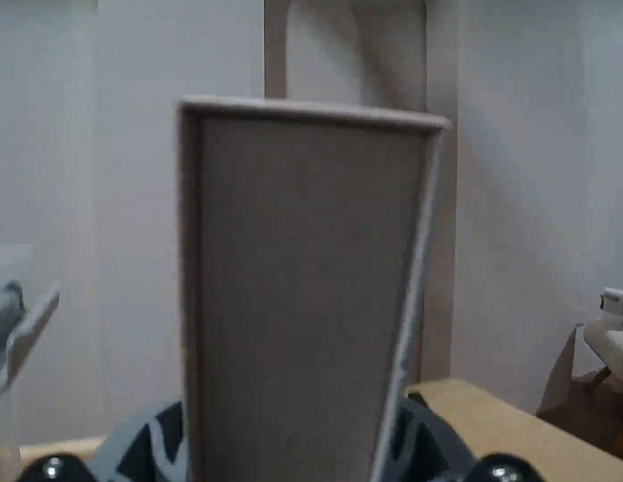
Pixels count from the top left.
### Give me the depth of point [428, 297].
1.861 m

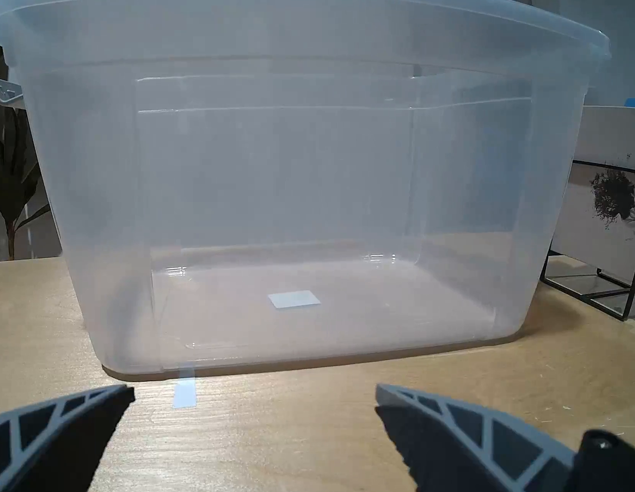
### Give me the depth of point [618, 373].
0.257 m

